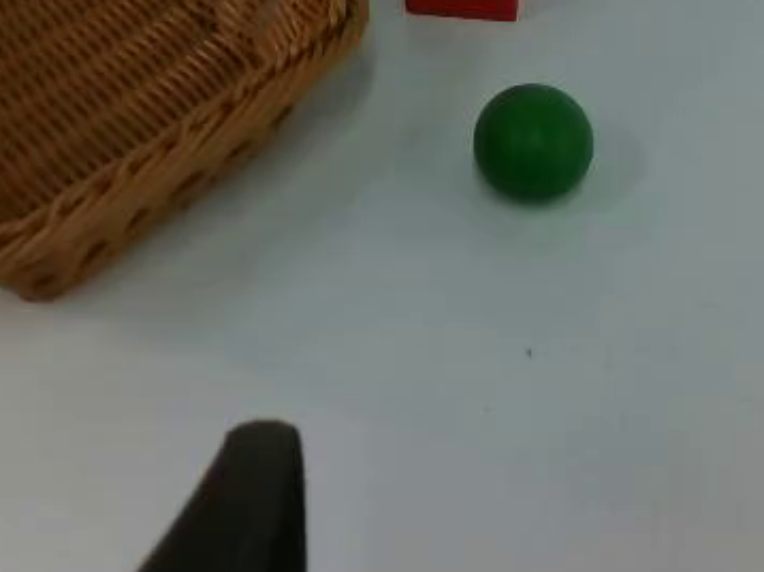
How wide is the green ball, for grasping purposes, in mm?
43

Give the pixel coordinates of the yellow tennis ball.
not visible

